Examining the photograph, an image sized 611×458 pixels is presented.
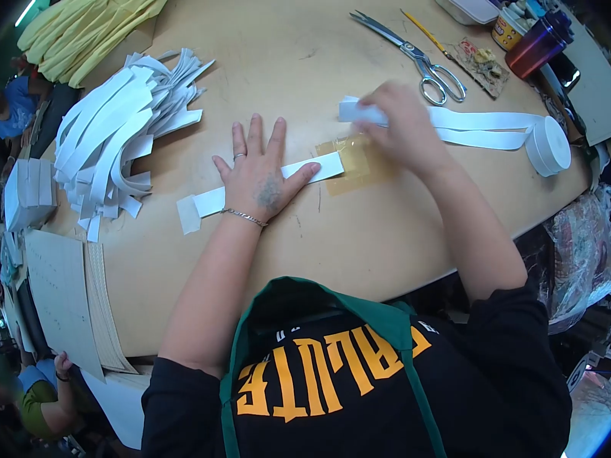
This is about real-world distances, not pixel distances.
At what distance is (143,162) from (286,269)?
0.976 feet

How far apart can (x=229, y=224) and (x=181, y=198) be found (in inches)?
4.88

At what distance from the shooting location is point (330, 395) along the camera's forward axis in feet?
0.564

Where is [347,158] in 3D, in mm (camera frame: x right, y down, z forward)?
(56, -93, 297)

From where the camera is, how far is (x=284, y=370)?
7.05 inches

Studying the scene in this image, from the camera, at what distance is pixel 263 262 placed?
0.997ft

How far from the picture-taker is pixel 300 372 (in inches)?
7.17

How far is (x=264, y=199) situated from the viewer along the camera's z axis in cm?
26.7

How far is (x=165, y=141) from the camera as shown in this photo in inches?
12.25

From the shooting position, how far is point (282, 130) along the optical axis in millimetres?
295

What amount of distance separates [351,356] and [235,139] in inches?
11.75

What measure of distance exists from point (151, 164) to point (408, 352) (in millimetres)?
426

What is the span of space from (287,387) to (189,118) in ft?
1.196

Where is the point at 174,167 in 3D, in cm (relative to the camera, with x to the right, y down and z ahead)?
(-20.0, -9.5, 31.2)

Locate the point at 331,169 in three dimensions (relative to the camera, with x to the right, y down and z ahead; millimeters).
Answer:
(33, -76, 293)

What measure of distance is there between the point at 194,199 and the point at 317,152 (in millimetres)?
181

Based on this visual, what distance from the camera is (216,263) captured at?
235 mm

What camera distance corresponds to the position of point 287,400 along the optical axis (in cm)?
15.6
